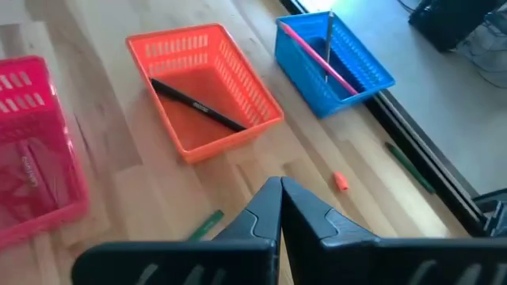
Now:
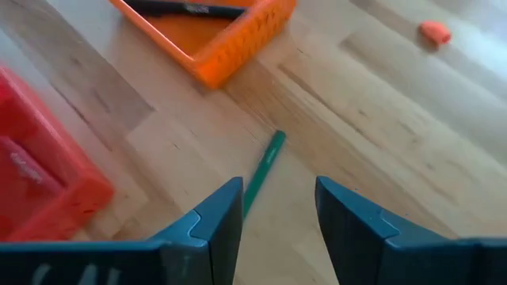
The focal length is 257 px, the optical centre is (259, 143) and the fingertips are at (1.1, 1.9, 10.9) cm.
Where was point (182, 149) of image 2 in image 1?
[149, 198]
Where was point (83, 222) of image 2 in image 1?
[53, 228]
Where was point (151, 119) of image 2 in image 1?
[136, 168]
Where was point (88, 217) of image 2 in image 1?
[59, 225]
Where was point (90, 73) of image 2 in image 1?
[107, 119]
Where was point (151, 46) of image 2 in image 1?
[157, 118]
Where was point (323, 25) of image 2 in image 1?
[276, 149]
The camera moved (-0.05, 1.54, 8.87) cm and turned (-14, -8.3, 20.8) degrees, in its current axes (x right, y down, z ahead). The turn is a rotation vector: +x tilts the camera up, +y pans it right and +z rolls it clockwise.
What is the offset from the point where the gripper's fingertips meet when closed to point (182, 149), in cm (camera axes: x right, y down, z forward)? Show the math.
Match in image 1: (149, 198)
Lens distortion: small
Without the rotation = (149, 198) rotated by (14, 8.3, -20.8) degrees = (207, 161)
Parallax in x = 207 - 182 = 25 px
Pixels from centre = 207 - 259 = -52 px
Depth = (focal length × move right - pixels from centre × move ahead) / parallax = (257 × (-0.05) - (-52) × 8.87) / 25 = (-12.85 - (-461.24)) / 25 = 448.39 / 25 = 17.9 cm
Right of the camera = (x - centre x) × depth / focal length = (182 - 259) × 17.9 / 257 = -5.4 cm
Down from the camera = (y - centre y) × depth / focal length = (149 - 143) × 17.9 / 257 = 0.4 cm
From the fingertips = (right, down, depth) - fingertips = (-5.4, 0.4, 17.9) - (1.1, 1.9, 10.9) = (-6.5, -1.5, 7.0) cm
Between the fingers? no
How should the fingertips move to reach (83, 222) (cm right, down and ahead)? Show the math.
Match in image 1: (53, 228)
Lens distortion: small
Without the rotation = (53, 228) rotated by (14, 8.3, -20.8) degrees = (145, 210)
Parallax in x = 145 - 83 = 62 px
Pixels from centre = 145 - 259 = -114 px
Depth = (focal length × move right - pixels from centre × move ahead) / parallax = (257 × (-0.05) - (-114) × 8.87) / 62 = (-12.85 - (-1011.18)) / 62 = 998.33 / 62 = 16.1 cm
Right of the camera ≈ -11.2 cm
Down from the camera ≈ 5.0 cm
From the fingertips = (right, down, depth) - fingertips = (-11.2, 5.0, 16.1) - (1.1, 1.9, 10.9) = (-12.3, 3.1, 5.2) cm
Between the fingers? no
